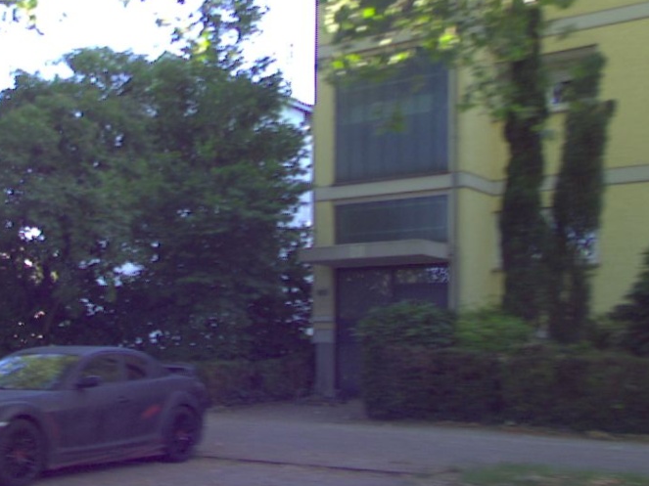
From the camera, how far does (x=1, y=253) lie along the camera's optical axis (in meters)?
20.0

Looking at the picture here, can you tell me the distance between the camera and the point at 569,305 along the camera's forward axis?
15775 millimetres

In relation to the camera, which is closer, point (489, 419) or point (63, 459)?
point (63, 459)

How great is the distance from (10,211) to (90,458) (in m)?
8.29

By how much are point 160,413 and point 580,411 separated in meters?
5.91

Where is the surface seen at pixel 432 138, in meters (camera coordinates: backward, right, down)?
(-19.06, 1.87, -1.85)

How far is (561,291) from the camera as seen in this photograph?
15.9 metres

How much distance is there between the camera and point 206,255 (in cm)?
1719

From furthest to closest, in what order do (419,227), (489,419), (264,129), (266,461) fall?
(264,129)
(419,227)
(489,419)
(266,461)

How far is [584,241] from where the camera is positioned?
1589 cm

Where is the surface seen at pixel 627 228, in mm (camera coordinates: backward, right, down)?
(-18560, 5046, -202)

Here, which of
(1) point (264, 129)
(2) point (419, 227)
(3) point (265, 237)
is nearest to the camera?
(3) point (265, 237)

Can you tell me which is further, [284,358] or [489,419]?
[284,358]

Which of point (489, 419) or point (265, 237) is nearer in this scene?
point (489, 419)

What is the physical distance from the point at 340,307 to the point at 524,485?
10905 mm

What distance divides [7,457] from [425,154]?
11927mm

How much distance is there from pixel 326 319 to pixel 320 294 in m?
0.48

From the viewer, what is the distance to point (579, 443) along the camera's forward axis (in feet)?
42.2

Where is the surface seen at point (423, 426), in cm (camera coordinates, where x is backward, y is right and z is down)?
(-1427, 134, 253)

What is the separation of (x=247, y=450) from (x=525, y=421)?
4.23 m

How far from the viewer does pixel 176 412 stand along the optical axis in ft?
35.6

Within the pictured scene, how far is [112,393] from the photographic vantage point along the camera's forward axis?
32.4 ft

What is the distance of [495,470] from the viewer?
9.24 metres
